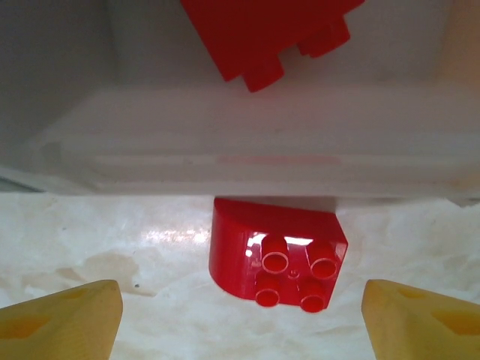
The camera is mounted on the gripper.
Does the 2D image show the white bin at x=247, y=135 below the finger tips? No.
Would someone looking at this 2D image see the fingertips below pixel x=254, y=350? No.
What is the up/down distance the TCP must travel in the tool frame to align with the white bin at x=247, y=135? I'd say 1.7 inches up.
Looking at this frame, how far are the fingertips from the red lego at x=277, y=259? 0.7 inches from the fingertips.
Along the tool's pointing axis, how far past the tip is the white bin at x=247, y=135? 1.1 inches forward.
